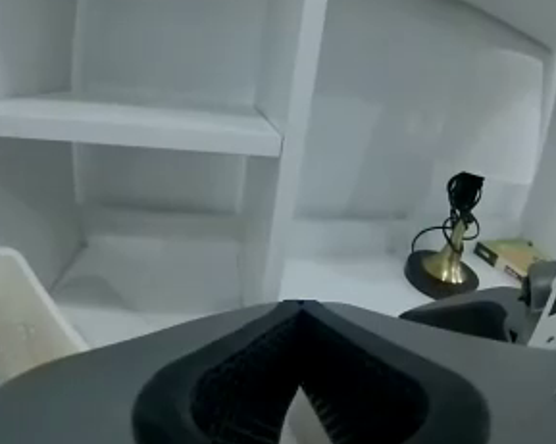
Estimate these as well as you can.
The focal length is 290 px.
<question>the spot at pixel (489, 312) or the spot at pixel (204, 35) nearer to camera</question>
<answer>the spot at pixel (489, 312)</answer>
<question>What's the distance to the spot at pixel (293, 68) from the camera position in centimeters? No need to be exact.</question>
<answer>17 cm</answer>
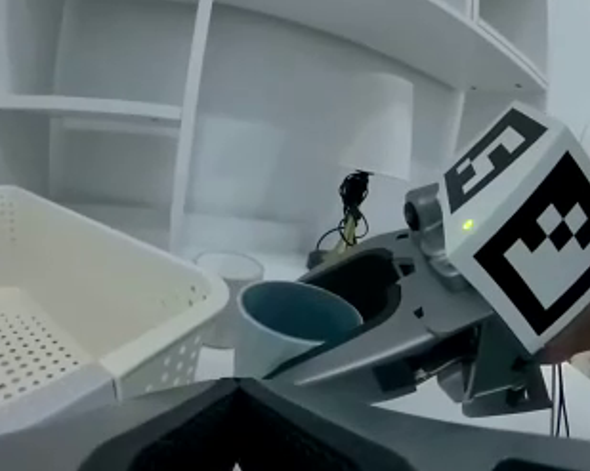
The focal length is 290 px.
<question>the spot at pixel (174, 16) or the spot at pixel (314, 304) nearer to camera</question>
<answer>the spot at pixel (314, 304)</answer>
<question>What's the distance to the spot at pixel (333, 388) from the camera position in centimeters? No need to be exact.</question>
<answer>13 cm</answer>
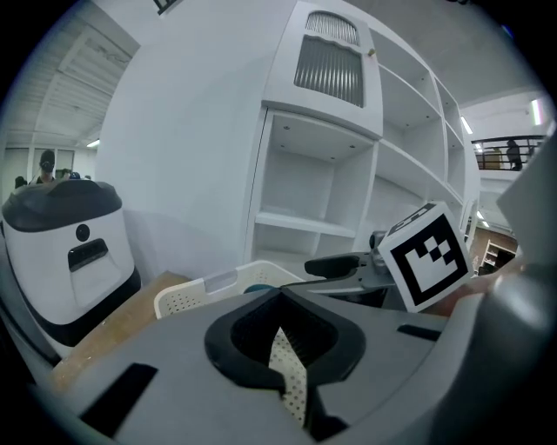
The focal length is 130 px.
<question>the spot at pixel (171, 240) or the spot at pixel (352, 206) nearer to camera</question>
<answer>the spot at pixel (352, 206)</answer>
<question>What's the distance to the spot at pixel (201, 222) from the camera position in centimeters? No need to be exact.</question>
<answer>54 cm</answer>
